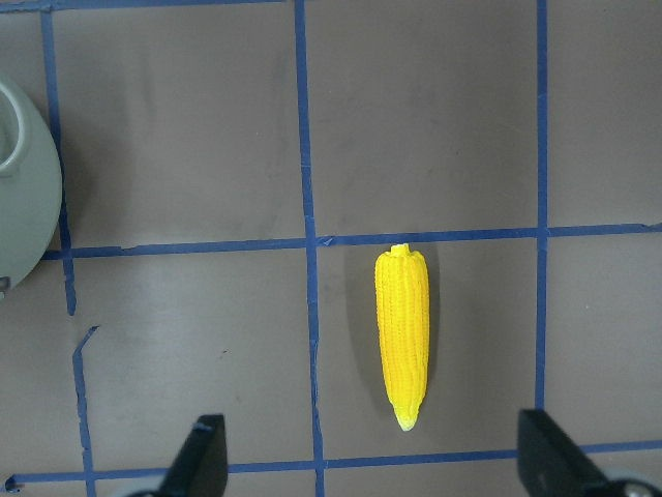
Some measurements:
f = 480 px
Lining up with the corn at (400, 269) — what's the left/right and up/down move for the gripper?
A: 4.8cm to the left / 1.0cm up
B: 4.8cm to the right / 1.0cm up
B
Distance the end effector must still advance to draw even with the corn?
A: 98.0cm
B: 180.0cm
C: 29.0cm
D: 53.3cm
C
